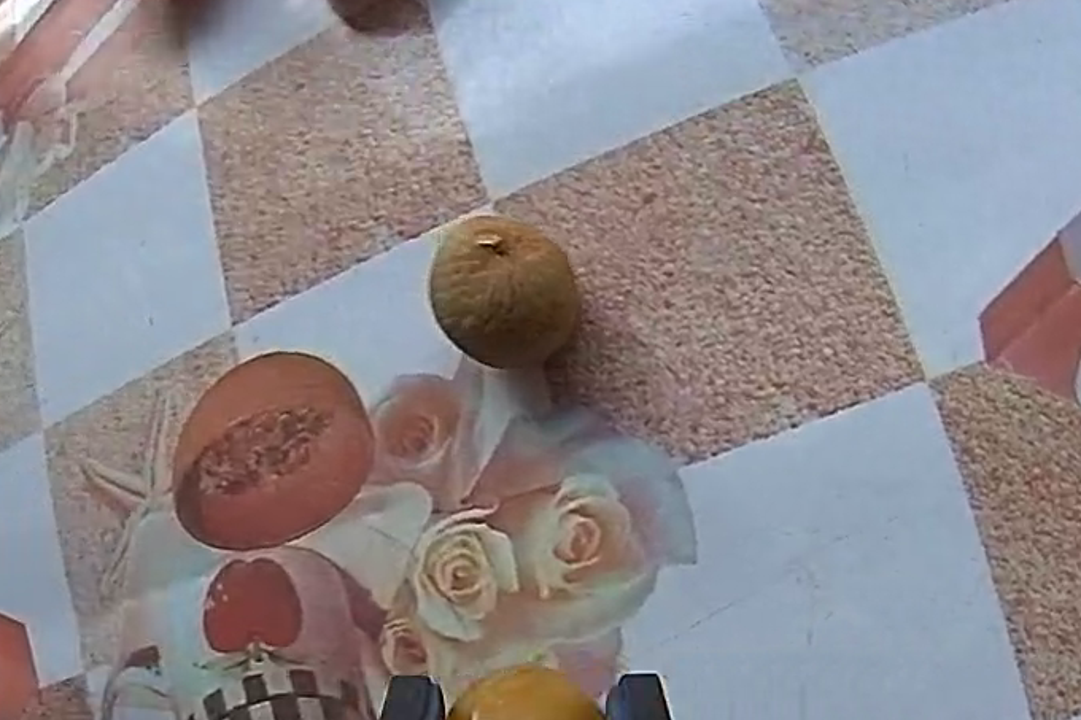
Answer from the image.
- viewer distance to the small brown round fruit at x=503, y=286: 6.4 inches
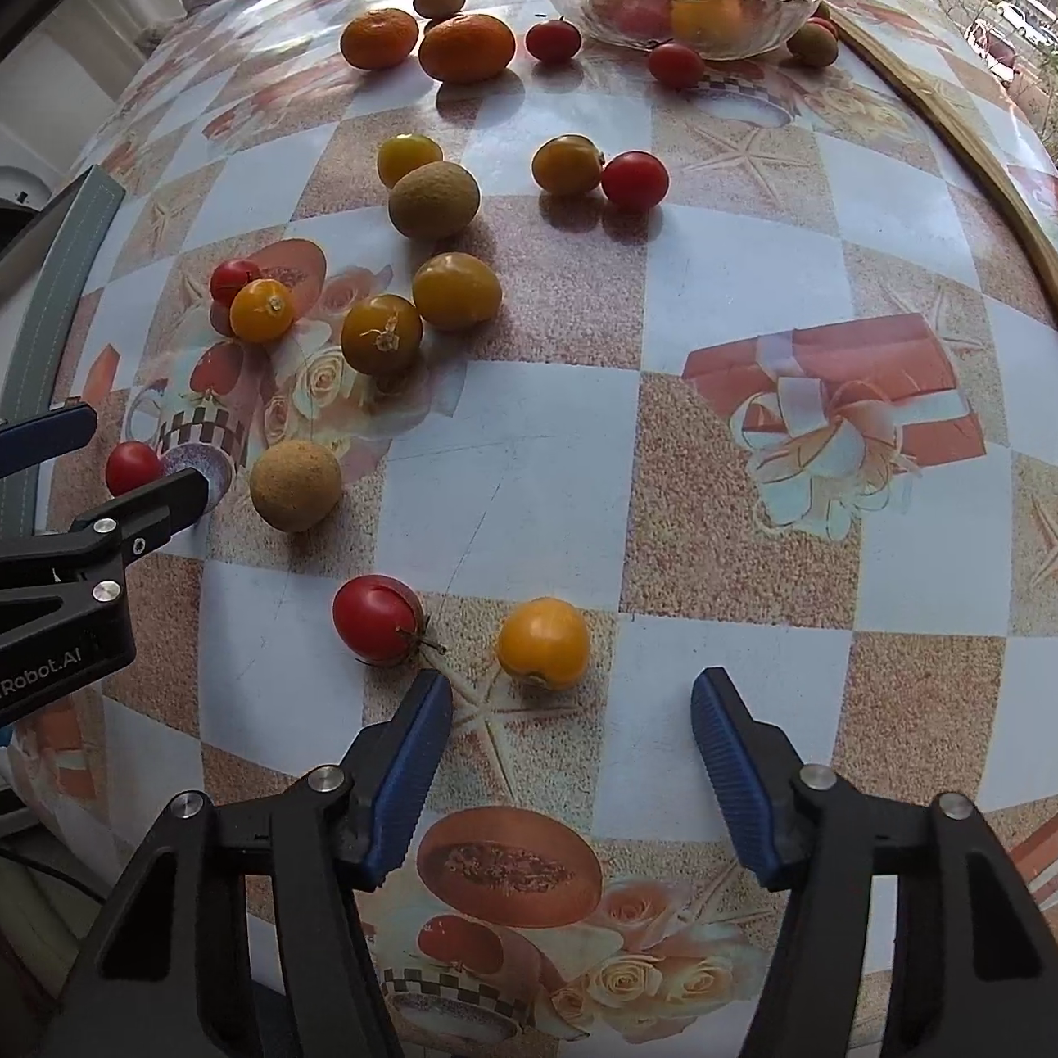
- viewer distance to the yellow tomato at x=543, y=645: 4.2 inches
